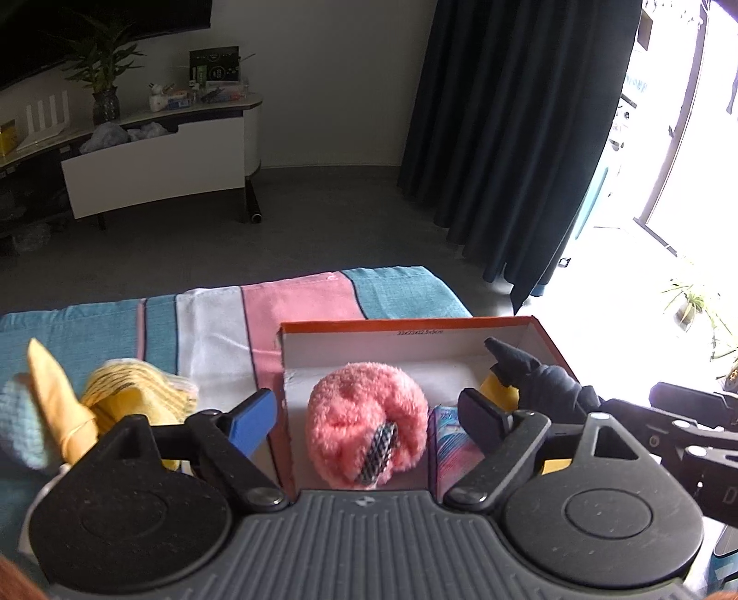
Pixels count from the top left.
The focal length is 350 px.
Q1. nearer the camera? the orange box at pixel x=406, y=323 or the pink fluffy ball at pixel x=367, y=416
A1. The pink fluffy ball.

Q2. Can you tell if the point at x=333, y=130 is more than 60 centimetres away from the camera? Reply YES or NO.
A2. YES.

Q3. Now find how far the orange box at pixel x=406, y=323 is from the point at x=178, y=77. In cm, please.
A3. About 132.7 centimetres.

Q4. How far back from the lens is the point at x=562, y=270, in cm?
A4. About 126.8 centimetres.

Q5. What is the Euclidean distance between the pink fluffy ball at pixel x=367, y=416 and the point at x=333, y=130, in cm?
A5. About 144.1 centimetres.

